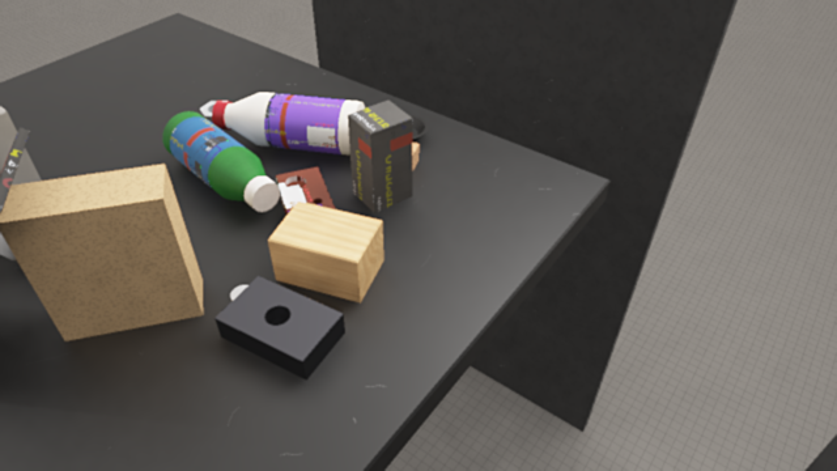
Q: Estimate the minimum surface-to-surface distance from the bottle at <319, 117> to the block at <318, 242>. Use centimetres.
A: 12.0
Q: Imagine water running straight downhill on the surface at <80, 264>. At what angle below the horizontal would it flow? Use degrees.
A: 90
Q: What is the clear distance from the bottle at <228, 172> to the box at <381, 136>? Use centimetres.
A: 7.0
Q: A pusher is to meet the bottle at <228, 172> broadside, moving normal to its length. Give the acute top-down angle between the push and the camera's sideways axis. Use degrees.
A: 45
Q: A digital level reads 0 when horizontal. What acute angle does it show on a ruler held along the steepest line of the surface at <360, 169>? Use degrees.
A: 90
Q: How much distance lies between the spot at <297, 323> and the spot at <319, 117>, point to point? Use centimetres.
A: 24.9
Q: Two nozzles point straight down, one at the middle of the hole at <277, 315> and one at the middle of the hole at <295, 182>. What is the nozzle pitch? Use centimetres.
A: 16.9
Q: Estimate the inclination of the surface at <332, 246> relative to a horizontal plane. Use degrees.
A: 0
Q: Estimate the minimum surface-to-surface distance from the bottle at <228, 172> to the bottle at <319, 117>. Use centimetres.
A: 0.5
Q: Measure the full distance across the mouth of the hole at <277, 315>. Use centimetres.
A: 2.0
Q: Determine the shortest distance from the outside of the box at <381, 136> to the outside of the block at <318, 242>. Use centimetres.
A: 5.7
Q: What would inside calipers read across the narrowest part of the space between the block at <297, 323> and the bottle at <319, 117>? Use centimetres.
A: 18.9
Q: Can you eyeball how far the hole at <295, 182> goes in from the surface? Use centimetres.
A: 0.6
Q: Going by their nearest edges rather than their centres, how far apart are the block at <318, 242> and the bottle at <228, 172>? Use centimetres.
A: 4.8
